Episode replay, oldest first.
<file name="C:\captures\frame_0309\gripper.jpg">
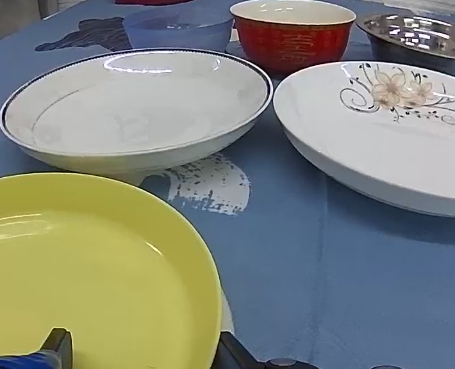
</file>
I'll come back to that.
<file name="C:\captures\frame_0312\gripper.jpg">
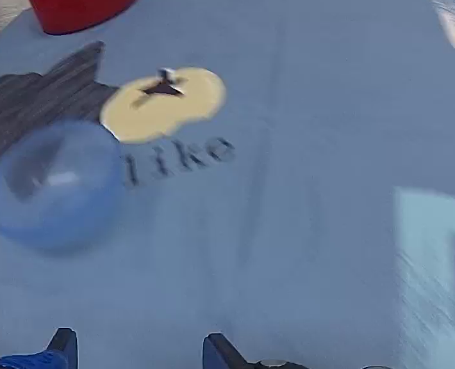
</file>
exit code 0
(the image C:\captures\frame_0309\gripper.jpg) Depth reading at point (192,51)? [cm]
Depth: 36.6 centimeters.
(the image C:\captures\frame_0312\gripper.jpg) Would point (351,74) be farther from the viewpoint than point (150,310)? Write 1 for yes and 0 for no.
1
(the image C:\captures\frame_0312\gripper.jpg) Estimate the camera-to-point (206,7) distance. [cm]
51.4 centimeters.
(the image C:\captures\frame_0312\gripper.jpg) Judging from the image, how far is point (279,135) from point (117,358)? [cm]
Straight line: 19.1 centimeters.
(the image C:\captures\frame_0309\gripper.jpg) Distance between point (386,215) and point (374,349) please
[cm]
Best guess: 8.7 centimeters.
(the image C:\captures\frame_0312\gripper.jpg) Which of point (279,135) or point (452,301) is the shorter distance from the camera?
Point (452,301), it seems.
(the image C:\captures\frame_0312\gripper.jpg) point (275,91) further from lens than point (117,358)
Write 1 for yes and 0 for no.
1
